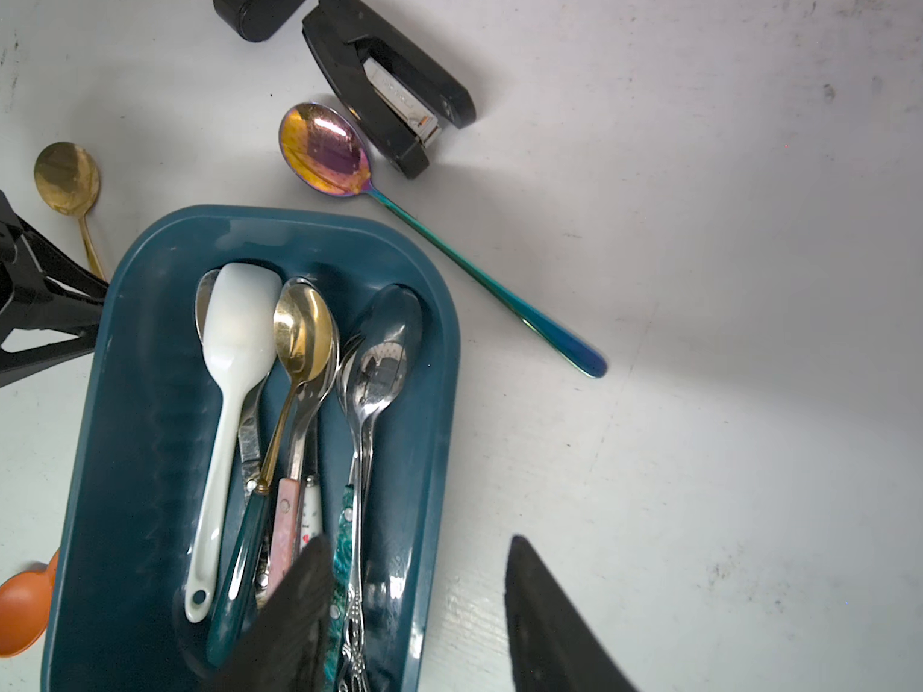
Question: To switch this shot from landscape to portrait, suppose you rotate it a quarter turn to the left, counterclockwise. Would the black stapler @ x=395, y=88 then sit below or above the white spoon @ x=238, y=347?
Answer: above

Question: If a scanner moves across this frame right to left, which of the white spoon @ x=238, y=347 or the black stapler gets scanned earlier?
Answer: the black stapler

